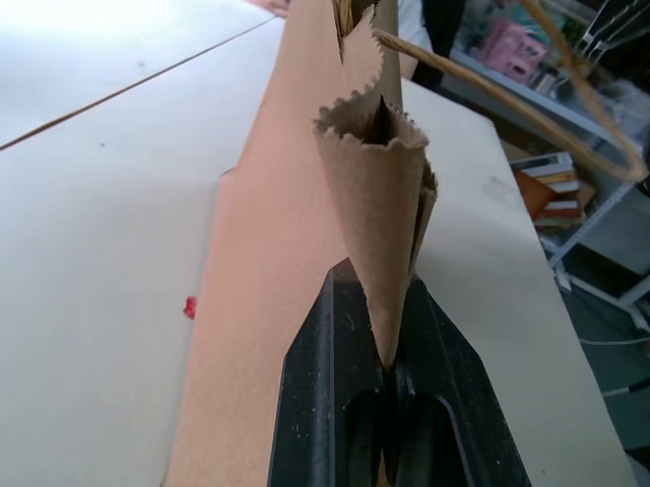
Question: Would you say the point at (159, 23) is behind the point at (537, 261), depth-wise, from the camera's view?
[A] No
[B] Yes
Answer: B

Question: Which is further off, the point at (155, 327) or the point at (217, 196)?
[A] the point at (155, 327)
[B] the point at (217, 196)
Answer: B

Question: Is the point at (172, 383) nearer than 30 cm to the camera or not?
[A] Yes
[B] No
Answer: A

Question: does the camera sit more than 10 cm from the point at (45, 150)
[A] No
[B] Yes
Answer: B

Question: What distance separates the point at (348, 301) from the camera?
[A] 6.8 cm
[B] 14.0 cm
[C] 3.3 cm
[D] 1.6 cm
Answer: A

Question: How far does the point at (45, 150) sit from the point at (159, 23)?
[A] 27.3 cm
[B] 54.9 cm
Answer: A

